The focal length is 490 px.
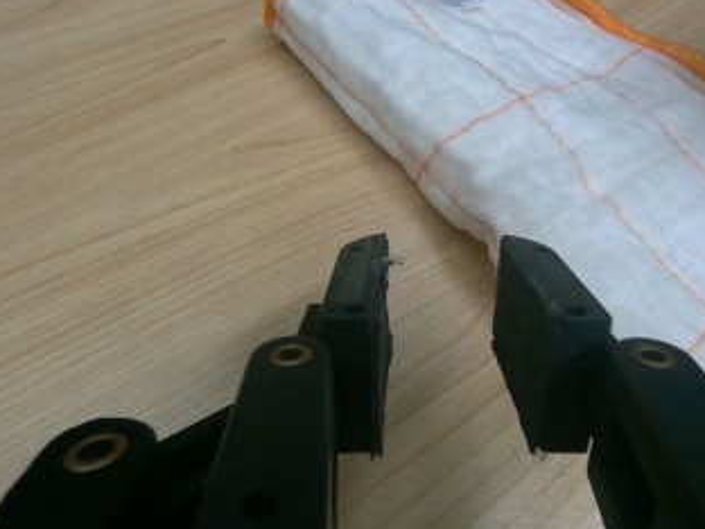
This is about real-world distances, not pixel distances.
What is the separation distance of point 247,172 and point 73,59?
0.304 ft

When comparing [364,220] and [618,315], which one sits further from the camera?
[364,220]

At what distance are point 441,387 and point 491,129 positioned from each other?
8.4cm

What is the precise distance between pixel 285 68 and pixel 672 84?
155 millimetres

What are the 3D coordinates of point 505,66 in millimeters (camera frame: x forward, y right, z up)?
(179, 57, 74)

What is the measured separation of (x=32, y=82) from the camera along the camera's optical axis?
0.194 meters

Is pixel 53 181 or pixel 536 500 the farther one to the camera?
pixel 53 181

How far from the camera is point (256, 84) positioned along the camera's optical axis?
0.633 feet

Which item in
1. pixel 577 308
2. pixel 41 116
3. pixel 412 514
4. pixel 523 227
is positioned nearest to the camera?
pixel 577 308

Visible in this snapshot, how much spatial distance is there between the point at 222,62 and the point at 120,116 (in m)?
0.045

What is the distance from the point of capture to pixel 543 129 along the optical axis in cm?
16.0

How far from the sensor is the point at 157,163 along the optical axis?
0.173 meters

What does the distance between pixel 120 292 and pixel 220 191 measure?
0.044 meters

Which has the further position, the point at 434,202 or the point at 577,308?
the point at 434,202

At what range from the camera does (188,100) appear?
0.189 m

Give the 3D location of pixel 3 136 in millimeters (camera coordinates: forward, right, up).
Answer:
(179, -119, 44)

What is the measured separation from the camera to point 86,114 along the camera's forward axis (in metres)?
0.185

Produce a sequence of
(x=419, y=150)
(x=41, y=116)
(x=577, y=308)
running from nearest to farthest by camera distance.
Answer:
(x=577, y=308), (x=419, y=150), (x=41, y=116)

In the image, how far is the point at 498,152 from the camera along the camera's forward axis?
15.3 cm

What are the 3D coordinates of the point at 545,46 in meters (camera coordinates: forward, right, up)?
(0.197, 0.081, 0.091)

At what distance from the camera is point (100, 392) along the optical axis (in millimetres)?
134

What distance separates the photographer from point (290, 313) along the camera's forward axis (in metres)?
0.144

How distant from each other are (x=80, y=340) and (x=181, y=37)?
0.436 feet
